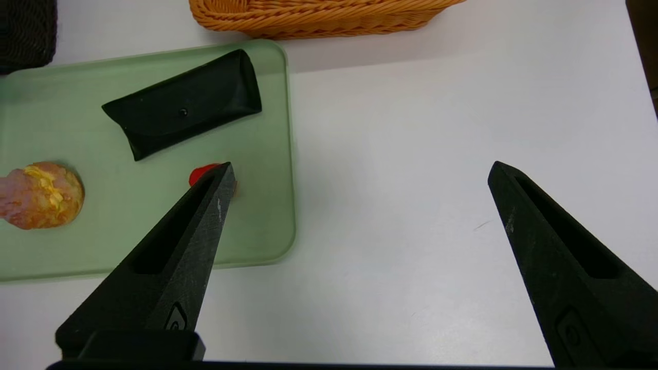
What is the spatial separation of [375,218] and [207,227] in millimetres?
287

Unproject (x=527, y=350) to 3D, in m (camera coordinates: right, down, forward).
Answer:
(0.197, 0.164, 0.332)

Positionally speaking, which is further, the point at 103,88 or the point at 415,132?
the point at 103,88

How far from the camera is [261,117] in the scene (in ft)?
1.31

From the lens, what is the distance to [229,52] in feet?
1.37

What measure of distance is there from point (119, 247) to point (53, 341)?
0.12 m

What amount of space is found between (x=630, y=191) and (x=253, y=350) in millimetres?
436

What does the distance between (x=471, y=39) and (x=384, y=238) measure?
26.4 cm

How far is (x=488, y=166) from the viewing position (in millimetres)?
370

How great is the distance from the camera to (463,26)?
407 mm

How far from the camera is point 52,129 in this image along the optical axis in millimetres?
421

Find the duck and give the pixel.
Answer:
(200, 174)

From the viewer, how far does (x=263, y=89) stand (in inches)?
16.04

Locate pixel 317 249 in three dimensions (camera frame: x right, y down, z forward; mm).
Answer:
(-16, 69, 368)

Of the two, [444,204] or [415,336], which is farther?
[444,204]

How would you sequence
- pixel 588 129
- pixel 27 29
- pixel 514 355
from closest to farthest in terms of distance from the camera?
pixel 514 355 → pixel 588 129 → pixel 27 29

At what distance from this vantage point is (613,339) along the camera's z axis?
0.06 m

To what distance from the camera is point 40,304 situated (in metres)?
0.38
